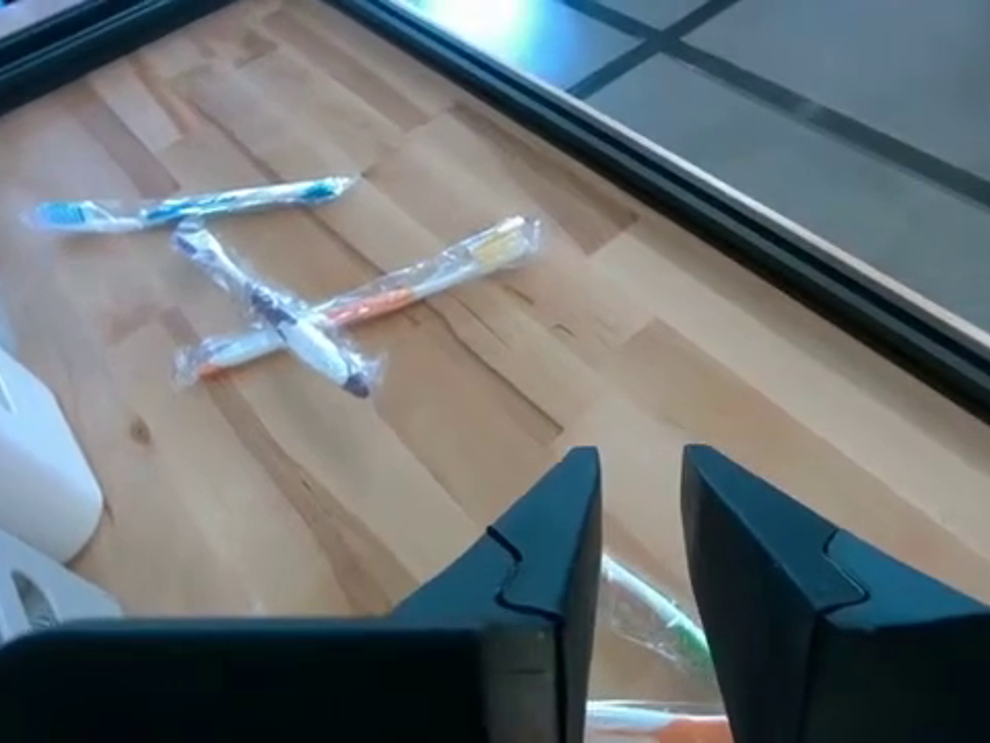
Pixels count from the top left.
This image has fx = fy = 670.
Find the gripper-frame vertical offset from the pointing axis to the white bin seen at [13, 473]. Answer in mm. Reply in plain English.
The up/down move of the end effector in its own frame that lines it up with the white bin seen at [13, 473] is 74 millimeters down.
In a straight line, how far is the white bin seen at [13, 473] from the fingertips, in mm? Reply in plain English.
The gap between the jaw tips and the white bin seen at [13, 473] is about 277 millimeters.
